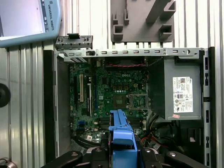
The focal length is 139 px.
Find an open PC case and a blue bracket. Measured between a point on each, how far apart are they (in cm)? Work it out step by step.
Open PC case: pixel (49, 105), depth: about 28.8 cm
Blue bracket: pixel (120, 131), depth: about 13.1 cm
Gap in the image plane: about 13.9 cm
Depth gap = 28.8 - 13.1 = 15.7 cm
Straight-line distance = sqrt(gap in the image plane^2 + depth gap^2) = sqrt(13.9^2 + 15.7^2) = 21.0 cm
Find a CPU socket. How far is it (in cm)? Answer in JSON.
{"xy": [138, 101], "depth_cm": 44.0}
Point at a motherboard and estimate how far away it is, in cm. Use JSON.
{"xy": [105, 91], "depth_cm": 44.3}
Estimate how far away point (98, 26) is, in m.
0.458
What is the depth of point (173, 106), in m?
0.300
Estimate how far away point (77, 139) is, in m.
0.395
